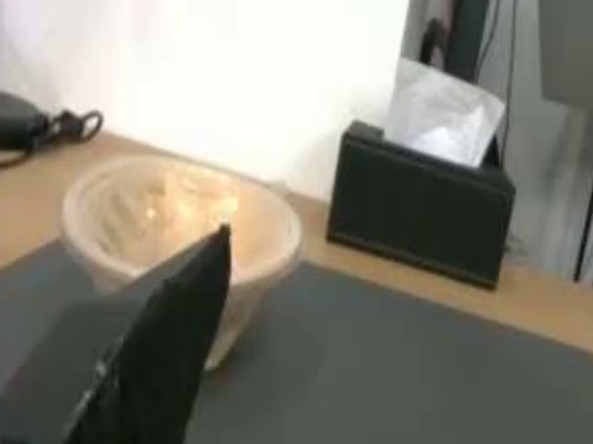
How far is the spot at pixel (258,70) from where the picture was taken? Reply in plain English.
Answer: The depth is 880 millimeters.
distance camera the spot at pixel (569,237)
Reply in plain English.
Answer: About 2845 millimeters from the camera.
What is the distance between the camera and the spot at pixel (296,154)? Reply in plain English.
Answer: It's roughly 883 millimeters from the lens.
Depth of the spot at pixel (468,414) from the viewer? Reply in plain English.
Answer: Approximately 455 millimeters.
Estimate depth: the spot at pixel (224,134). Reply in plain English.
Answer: About 901 millimeters.
